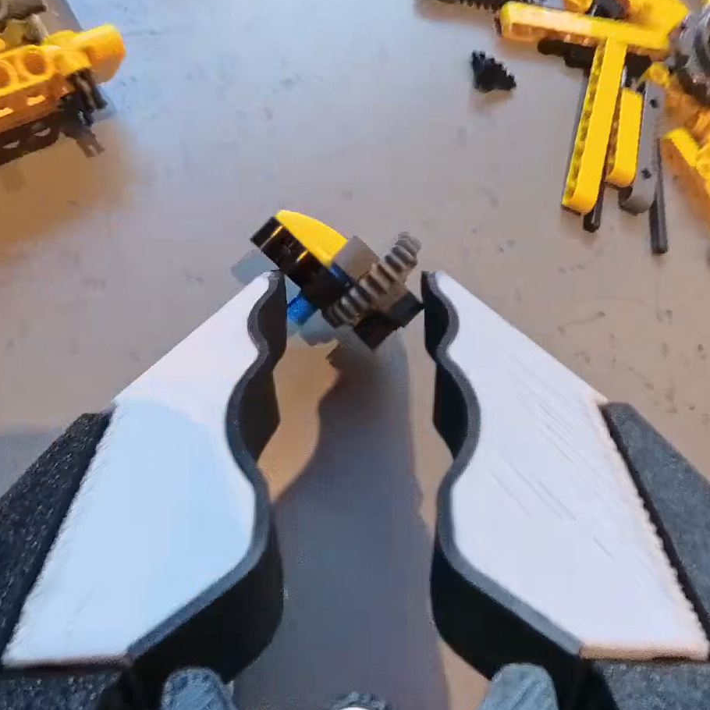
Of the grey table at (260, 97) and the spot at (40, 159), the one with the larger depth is the grey table at (260, 97).
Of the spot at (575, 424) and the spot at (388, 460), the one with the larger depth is the spot at (388, 460).
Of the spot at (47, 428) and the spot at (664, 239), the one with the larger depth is the spot at (664, 239).
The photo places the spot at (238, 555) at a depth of 73mm.
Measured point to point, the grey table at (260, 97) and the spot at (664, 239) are 139mm apart.
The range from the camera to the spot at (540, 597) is 68mm.
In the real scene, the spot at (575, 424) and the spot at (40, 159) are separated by 144mm, point to point.
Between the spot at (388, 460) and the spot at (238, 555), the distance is 94mm.
